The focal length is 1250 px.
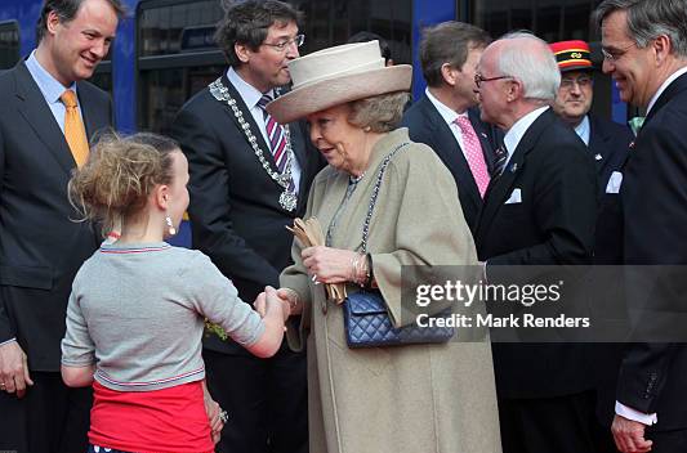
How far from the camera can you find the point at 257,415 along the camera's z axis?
179 inches

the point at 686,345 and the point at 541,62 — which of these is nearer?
the point at 686,345

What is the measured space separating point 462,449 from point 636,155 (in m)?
0.88

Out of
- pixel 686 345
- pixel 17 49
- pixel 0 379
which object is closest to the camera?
pixel 686 345

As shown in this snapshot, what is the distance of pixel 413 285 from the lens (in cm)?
315

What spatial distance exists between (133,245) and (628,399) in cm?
129

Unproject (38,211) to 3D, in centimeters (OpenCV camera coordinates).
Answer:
(-92, -4, 376)

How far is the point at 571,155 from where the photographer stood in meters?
3.71

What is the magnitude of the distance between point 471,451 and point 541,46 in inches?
51.9

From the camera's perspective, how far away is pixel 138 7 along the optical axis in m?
7.68

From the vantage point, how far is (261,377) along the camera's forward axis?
453cm

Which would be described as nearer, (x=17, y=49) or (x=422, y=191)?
(x=422, y=191)

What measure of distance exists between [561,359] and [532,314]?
16 cm

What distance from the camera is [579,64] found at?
4830mm

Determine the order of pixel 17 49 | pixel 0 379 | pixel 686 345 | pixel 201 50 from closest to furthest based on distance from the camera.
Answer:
pixel 686 345
pixel 0 379
pixel 201 50
pixel 17 49

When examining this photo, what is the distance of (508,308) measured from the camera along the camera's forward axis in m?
3.78

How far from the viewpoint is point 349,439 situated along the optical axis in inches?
127

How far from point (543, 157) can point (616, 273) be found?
525mm

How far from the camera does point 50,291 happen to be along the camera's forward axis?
12.4 ft

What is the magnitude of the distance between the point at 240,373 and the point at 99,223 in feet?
2.92

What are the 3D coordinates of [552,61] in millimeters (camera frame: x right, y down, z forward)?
(646, -512, 3863)

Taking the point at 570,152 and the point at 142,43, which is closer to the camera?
the point at 570,152

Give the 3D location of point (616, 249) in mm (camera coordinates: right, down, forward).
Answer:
(717, 59, 3286)
